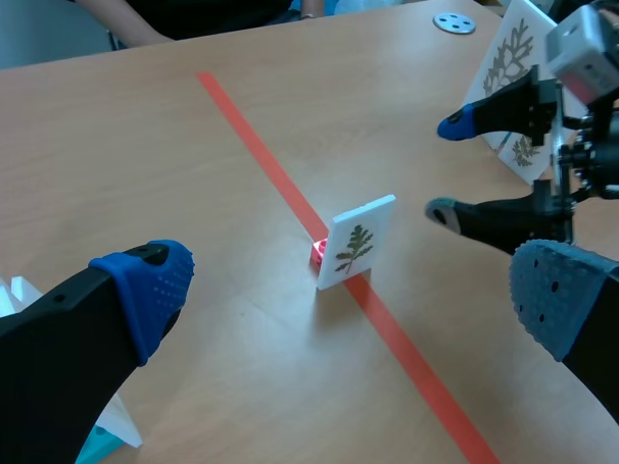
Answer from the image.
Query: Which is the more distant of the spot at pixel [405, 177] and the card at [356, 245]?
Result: The spot at pixel [405, 177] sits farther back.
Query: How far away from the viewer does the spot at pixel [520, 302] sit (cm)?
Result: 10.6 cm, roughly.
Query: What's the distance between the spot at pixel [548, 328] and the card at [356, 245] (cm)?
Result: About 22.3 cm.
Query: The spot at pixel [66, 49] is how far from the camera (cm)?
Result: Its depth is about 87.5 cm.
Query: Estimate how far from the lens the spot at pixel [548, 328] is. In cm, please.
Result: Looks like 9.5 cm.
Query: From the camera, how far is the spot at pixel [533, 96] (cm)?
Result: 29.2 cm or so.
